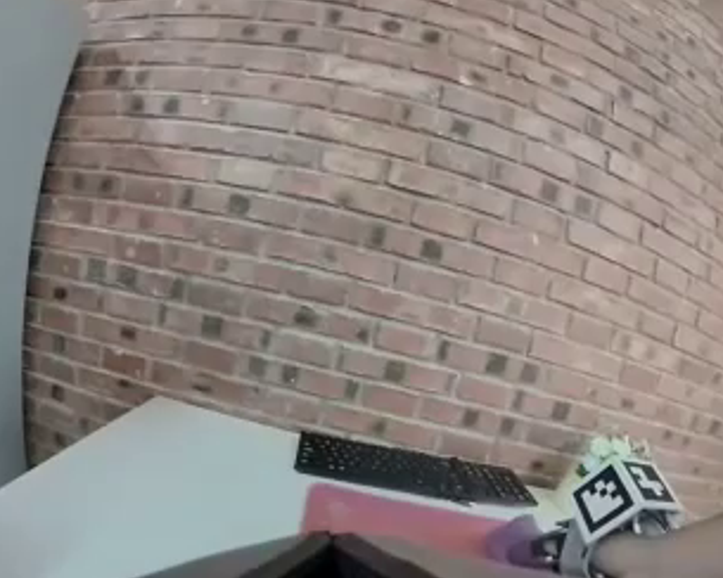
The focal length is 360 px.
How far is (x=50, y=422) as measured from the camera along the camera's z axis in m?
0.615

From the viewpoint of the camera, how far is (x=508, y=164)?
2.183ft

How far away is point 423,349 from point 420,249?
7.24 inches

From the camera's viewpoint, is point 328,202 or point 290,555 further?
point 328,202

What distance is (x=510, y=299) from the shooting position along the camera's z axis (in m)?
0.670

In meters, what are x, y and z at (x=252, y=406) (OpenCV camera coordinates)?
(-0.212, 0.225, 0.645)

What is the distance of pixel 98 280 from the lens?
0.624 metres

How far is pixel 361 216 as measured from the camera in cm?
65.2

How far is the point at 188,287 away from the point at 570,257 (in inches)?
29.23

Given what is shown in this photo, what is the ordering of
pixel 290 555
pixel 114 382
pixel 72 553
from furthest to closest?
pixel 114 382
pixel 72 553
pixel 290 555

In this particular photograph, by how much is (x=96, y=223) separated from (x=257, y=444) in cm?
54.9

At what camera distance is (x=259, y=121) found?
2.099ft

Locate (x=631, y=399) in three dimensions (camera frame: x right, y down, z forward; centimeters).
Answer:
(62.0, 22.2, 68.9)

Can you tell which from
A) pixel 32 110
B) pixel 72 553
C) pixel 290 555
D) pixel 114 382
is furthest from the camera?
pixel 114 382

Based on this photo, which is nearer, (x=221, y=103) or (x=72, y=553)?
(x=72, y=553)

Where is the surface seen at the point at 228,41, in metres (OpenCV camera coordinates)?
(-0.246, -0.501, 0.633)

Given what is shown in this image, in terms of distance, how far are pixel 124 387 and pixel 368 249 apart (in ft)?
1.868

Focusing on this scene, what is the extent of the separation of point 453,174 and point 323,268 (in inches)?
11.68

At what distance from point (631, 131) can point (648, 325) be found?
0.421 meters

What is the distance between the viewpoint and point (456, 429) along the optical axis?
2.188 ft

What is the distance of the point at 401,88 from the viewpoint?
25.70 inches

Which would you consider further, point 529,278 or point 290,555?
point 529,278

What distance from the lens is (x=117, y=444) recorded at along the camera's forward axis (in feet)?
1.386
